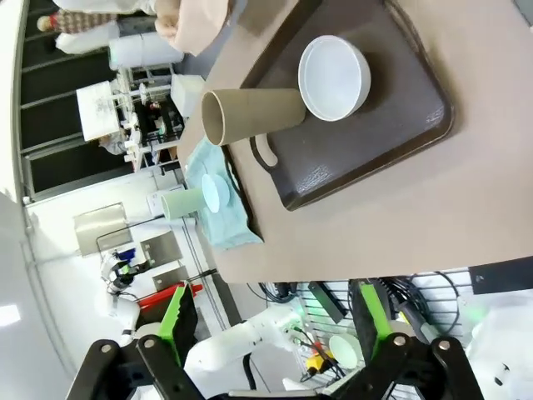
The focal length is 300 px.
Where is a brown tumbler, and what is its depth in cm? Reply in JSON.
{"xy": [254, 112], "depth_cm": 42.2}
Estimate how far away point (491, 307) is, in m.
0.419
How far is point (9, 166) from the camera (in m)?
2.820
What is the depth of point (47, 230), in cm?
324.8
